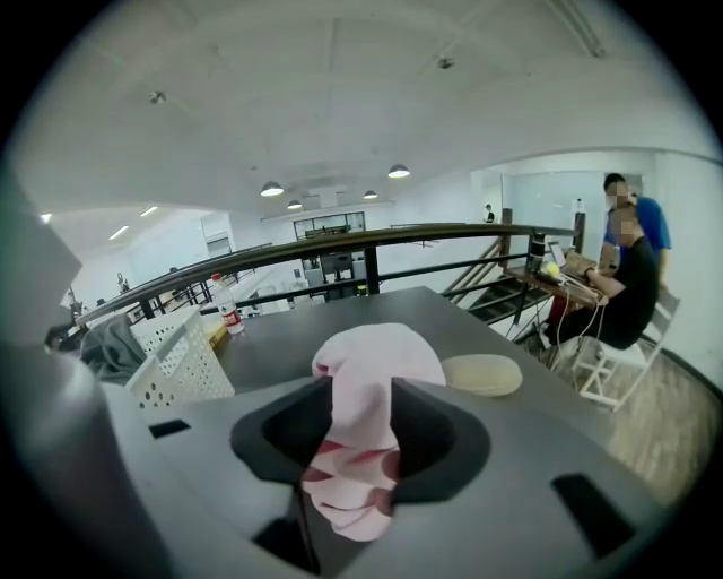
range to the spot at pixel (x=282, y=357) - 0.4 metres
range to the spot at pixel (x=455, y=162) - 3.2 metres
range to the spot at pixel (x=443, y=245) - 2.5 metres
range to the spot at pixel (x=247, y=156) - 2.9 metres
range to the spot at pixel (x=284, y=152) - 3.2 metres
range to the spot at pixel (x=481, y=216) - 3.5 metres
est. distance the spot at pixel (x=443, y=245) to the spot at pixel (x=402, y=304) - 2.3 metres
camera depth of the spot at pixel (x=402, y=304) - 0.6 metres
